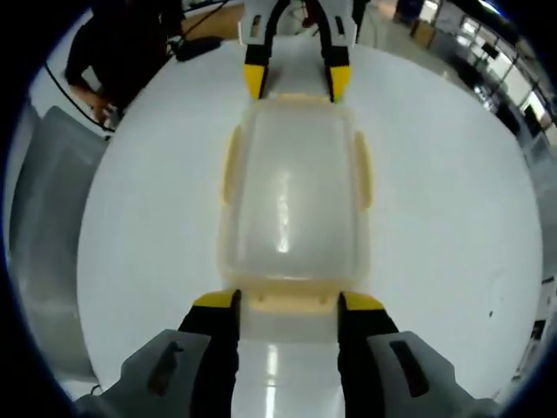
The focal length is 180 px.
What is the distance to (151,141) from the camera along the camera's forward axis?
0.170 metres

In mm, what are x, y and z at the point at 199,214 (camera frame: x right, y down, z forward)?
(-72, 3, 142)

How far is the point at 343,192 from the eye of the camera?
0.471ft

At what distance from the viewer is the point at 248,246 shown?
0.133 meters

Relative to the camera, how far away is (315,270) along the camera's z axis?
0.127 meters

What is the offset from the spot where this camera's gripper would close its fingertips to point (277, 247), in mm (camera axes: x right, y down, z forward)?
(-18, -29, 5)

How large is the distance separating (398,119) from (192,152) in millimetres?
235

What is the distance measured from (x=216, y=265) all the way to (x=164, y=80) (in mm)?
335

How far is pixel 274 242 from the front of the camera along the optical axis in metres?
0.134

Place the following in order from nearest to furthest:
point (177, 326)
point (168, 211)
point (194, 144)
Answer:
point (177, 326), point (168, 211), point (194, 144)

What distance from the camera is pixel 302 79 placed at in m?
0.192

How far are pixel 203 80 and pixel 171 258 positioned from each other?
0.244 metres

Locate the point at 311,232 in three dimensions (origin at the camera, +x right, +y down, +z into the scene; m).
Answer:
(0.018, 0.015, 0.135)

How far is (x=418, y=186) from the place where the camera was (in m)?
0.148

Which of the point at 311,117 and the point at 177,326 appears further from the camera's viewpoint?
the point at 311,117

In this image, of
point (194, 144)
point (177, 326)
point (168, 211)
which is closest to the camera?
point (177, 326)

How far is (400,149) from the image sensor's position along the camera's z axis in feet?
0.526

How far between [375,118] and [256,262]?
0.192 m

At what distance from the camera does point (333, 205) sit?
14.0 centimetres

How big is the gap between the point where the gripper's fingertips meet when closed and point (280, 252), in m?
0.030

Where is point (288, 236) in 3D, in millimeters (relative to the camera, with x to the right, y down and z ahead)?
(1, 18, 135)

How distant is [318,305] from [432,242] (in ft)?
0.397

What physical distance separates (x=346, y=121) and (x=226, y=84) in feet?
0.529

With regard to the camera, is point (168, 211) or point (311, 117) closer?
point (168, 211)

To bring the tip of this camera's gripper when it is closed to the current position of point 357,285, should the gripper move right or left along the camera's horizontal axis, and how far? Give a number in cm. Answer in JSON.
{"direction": "right", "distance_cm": 4.1}

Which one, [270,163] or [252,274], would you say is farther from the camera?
[270,163]

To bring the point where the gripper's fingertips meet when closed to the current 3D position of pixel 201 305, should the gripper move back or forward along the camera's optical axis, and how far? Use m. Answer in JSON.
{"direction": "back", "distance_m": 0.049}
